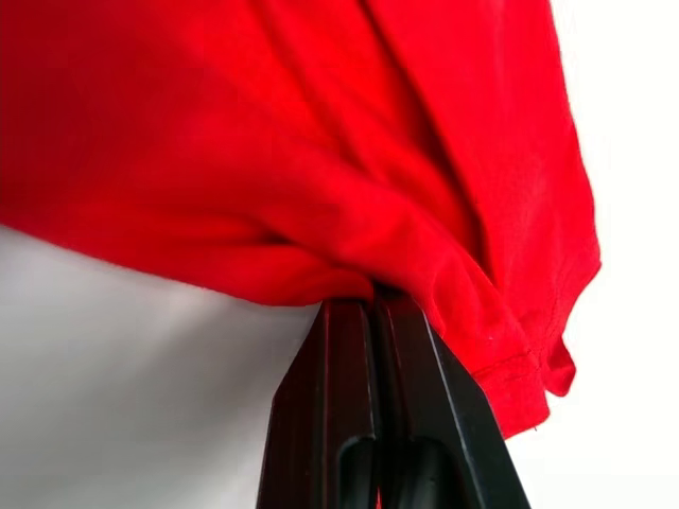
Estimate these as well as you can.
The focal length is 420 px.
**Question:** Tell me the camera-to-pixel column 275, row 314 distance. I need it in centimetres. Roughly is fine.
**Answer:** 8

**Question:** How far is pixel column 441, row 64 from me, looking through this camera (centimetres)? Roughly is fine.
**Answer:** 9

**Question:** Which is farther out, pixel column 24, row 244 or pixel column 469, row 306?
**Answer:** pixel column 469, row 306

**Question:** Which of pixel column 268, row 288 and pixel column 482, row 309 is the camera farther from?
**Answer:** pixel column 482, row 309

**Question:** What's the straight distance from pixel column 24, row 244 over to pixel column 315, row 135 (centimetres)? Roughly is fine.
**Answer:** 5

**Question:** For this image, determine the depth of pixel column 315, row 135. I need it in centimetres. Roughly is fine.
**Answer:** 8

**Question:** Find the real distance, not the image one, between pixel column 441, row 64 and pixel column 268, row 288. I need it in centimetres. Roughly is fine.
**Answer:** 6

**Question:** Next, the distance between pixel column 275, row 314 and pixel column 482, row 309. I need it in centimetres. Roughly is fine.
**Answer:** 5

